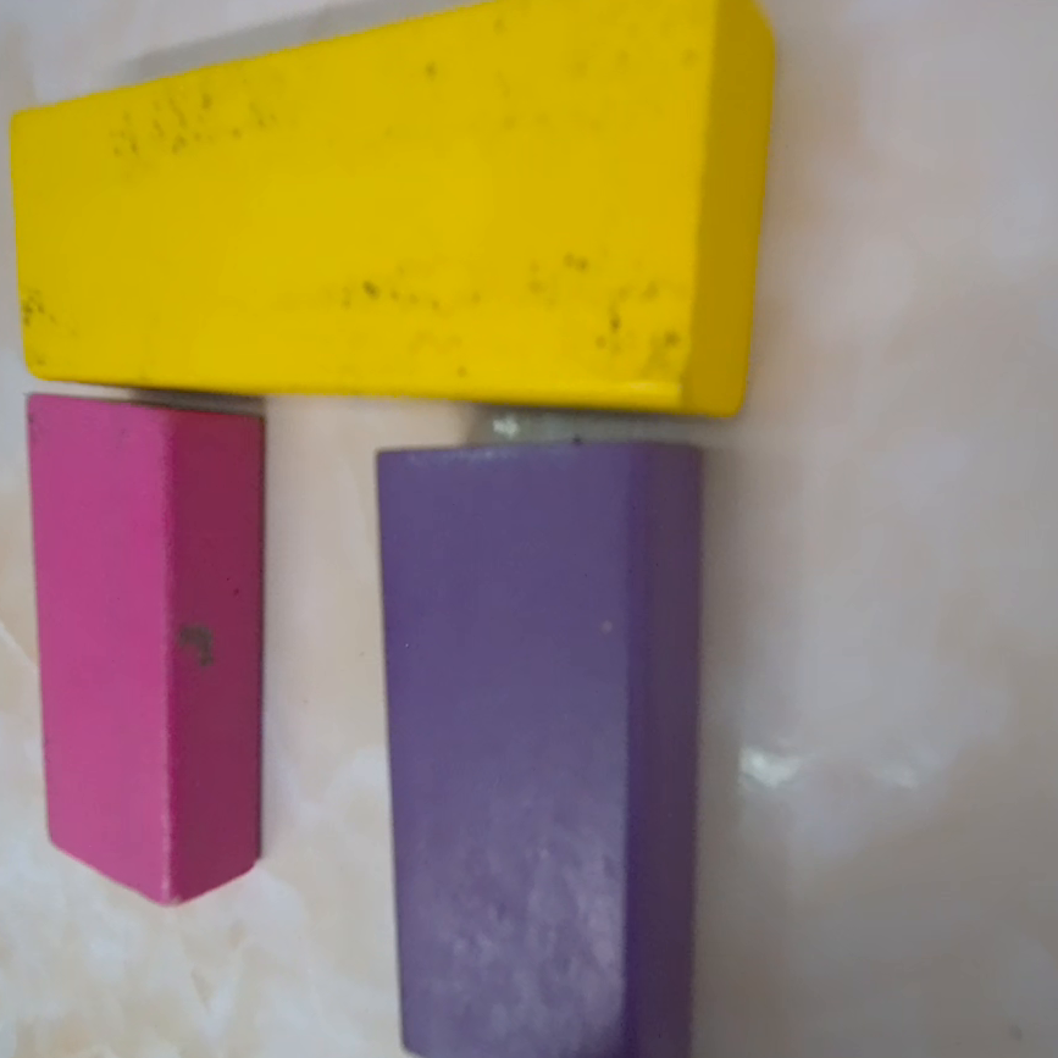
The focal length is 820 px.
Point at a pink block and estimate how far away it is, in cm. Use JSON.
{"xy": [145, 480], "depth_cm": 9.9}
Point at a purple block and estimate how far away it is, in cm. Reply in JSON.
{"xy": [544, 541], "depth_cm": 7.2}
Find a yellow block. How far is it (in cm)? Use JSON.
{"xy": [447, 205], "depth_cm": 7.3}
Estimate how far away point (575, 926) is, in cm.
7.6
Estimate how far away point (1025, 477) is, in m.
0.068
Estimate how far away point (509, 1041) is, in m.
0.082
